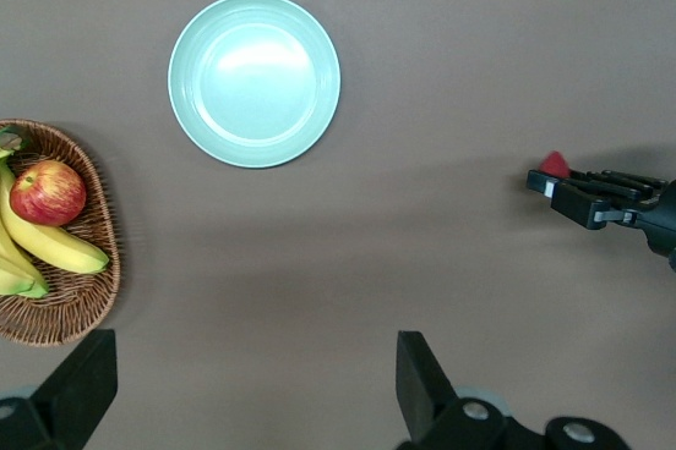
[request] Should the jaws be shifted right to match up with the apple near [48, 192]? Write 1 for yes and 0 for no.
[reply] 0
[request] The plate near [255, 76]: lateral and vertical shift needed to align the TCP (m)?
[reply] Approximately 0.03 m to the left and 0.13 m up.
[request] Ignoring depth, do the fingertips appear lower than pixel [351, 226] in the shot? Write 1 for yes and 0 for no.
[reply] 1.
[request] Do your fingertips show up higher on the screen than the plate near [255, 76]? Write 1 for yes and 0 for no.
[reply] 0.
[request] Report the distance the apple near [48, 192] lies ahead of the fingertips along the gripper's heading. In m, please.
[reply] Roughly 0.35 m ahead of the tips.
